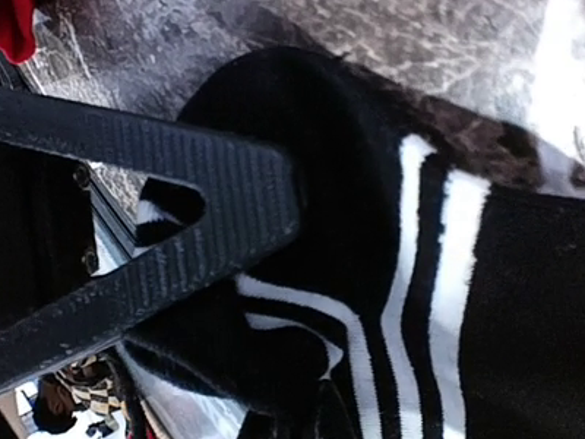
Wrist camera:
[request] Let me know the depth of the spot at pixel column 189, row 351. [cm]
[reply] 8.1 centimeters.
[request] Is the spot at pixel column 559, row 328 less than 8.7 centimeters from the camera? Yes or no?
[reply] Yes.
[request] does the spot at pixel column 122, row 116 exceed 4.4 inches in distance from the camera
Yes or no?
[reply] No.
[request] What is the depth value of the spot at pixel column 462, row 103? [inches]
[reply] 2.5 inches.
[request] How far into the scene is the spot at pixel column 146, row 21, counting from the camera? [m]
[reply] 0.128 meters.
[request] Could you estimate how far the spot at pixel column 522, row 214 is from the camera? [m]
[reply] 0.062 meters.
